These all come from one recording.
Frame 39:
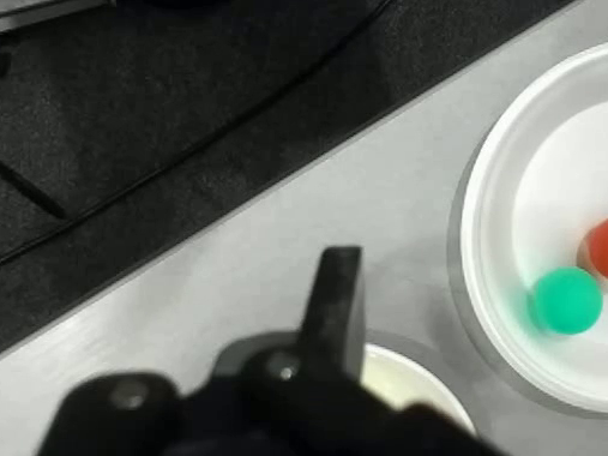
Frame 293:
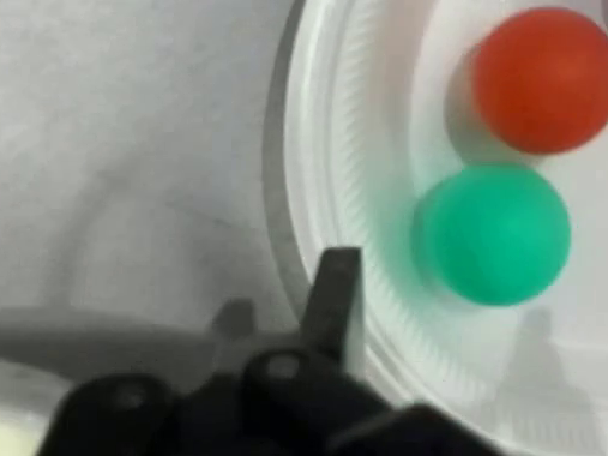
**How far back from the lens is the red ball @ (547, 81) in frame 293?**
22.3 cm

